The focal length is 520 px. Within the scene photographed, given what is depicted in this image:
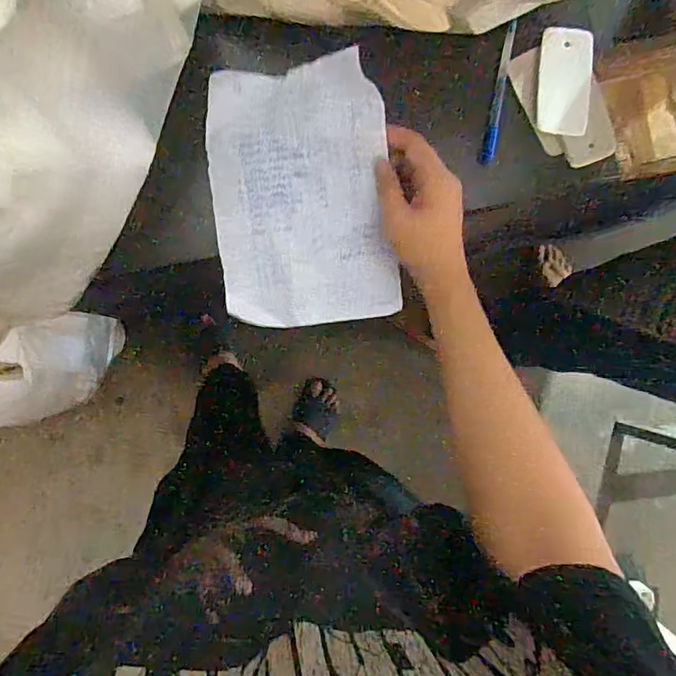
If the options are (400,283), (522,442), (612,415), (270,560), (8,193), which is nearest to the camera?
(8,193)

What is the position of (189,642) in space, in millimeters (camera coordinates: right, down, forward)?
(-81, 167, 283)

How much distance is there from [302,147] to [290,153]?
1.3 centimetres

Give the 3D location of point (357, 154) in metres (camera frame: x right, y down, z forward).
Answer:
(0.017, -0.163, 0.457)

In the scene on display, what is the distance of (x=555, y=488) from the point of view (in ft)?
1.20

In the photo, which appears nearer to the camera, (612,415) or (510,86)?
(510,86)

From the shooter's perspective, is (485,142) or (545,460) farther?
(485,142)

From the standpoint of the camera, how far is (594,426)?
146.0 centimetres

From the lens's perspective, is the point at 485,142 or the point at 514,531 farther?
the point at 485,142

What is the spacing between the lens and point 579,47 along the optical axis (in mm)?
504

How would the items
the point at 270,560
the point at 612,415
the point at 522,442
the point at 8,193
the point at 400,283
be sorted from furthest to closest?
the point at 612,415 > the point at 400,283 > the point at 522,442 > the point at 270,560 > the point at 8,193

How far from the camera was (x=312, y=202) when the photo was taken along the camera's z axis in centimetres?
47.0

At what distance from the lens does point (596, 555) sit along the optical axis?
332mm

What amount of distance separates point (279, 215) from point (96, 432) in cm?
105.1

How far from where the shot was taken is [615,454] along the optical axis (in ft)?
4.79

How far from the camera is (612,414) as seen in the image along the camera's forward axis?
1422mm

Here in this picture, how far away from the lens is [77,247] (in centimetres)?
37.8

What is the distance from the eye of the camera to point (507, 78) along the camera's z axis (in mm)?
501

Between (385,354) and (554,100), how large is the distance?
0.30 metres

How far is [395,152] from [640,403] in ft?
4.04

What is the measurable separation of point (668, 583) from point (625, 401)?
0.71 m

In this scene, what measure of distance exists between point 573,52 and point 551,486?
417 millimetres

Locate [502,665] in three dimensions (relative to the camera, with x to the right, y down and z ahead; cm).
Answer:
(8.9, 17.8, 28.0)
